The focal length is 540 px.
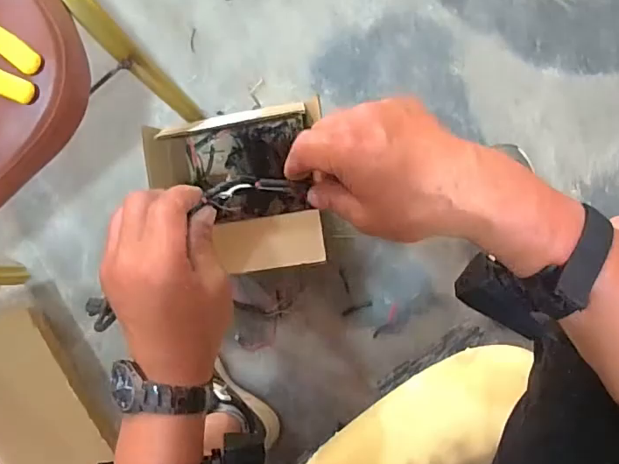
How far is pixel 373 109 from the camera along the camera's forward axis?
12.57 inches

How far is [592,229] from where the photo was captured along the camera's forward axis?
11.24 inches

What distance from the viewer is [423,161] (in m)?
0.293

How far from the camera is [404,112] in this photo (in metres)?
0.320

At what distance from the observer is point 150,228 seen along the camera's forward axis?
1.031 feet

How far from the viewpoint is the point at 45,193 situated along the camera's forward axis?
0.807 m

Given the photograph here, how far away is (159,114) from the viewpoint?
803 mm

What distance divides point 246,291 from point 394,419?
344mm

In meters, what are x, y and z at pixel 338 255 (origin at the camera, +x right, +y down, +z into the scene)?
(0.045, 0.036, 0.828)

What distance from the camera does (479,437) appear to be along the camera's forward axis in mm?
511

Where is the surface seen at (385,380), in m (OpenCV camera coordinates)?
(0.119, 0.227, 0.803)

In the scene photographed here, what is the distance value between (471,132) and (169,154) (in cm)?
45.9

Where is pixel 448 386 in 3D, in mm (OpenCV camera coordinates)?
(150, 164, 546)

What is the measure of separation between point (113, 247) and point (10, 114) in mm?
154

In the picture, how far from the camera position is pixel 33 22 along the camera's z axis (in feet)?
1.196
